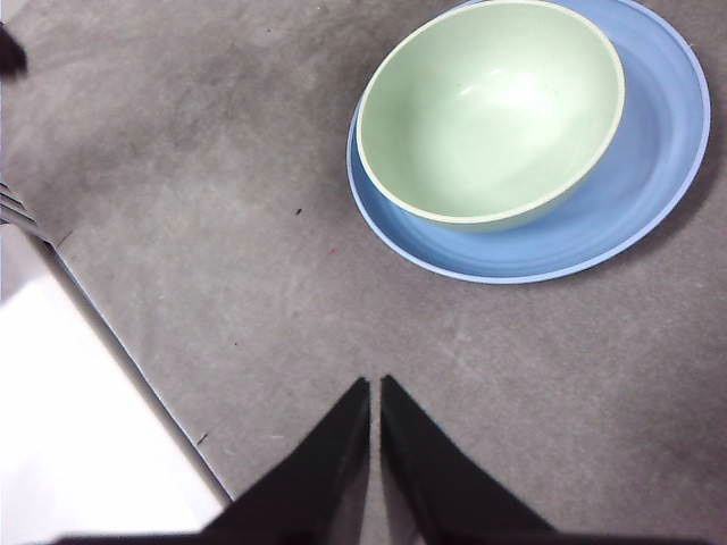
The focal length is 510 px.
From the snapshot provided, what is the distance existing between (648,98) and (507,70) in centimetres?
8.1

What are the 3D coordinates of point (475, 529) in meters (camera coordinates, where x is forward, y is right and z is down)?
(0.066, 0.013, 0.033)

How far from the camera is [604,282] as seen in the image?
27.0 centimetres

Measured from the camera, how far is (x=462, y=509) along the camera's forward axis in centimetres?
7.0

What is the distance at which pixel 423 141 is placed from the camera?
32.9cm

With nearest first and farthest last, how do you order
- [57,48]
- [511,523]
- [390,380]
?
[511,523]
[390,380]
[57,48]

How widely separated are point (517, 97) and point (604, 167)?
0.233 ft

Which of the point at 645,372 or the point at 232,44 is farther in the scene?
the point at 232,44

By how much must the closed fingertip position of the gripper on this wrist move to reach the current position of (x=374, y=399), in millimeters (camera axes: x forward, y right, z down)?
(166, 0, 43)

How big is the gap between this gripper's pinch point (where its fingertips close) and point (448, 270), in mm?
170

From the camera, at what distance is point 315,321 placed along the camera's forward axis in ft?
1.045

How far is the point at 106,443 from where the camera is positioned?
336mm

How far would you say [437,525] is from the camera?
0.220 ft

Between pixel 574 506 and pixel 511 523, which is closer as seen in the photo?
pixel 511 523

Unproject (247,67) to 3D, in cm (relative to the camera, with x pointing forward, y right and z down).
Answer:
(42.1, -10.3, -16.7)

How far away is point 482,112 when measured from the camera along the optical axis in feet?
1.066

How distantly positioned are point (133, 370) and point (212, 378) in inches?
2.62

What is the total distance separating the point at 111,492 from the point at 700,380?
337 millimetres

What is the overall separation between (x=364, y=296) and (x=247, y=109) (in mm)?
193

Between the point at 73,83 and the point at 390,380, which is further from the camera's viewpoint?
the point at 73,83

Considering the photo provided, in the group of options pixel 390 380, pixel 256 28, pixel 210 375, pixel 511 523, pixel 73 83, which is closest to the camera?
pixel 511 523

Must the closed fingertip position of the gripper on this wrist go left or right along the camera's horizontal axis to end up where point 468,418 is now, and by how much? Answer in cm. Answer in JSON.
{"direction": "right", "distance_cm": 4.9}

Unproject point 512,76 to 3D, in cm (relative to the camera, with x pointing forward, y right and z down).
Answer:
(31.4, 8.6, -11.9)

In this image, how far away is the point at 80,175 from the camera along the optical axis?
441 mm

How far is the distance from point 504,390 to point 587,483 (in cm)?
5.6

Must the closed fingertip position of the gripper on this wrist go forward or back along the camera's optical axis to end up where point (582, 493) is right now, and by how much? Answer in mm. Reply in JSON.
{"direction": "forward", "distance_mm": 117}

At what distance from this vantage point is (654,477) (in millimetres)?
233
